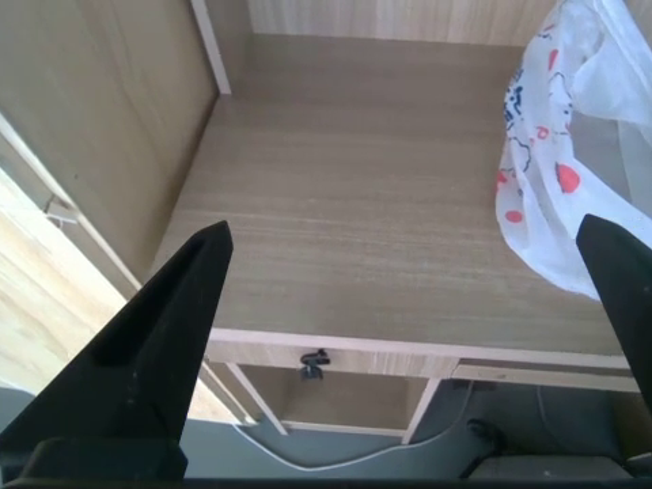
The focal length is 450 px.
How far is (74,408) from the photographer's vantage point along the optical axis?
0.07 meters

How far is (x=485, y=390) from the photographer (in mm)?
1033

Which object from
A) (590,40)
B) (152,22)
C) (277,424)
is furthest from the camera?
(277,424)

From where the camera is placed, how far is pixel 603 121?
1.718 feet

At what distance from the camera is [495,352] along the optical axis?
1.275ft

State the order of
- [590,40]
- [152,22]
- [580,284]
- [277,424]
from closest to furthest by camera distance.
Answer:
[580,284] → [152,22] → [590,40] → [277,424]

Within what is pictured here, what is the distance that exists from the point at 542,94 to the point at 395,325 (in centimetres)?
26.1

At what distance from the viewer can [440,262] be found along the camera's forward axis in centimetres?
43.6

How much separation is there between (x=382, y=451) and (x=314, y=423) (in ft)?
0.61

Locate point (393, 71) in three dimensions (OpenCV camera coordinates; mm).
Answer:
(92, -235, 611)

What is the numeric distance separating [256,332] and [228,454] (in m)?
0.72

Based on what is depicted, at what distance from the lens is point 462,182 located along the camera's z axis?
0.49m

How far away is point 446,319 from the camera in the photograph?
401mm

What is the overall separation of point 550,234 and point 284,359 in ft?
0.97

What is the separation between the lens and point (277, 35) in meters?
0.67

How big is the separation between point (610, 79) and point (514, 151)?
17.6 cm

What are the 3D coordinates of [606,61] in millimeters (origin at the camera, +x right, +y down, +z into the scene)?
(324, -211, 497)

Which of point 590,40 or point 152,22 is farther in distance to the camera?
point 590,40

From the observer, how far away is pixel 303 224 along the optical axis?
470 mm

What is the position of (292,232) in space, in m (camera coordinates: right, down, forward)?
(-0.034, -0.011, 0.464)

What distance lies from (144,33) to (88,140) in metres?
0.13

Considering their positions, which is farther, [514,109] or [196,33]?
[196,33]

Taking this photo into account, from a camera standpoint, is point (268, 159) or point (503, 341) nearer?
point (503, 341)
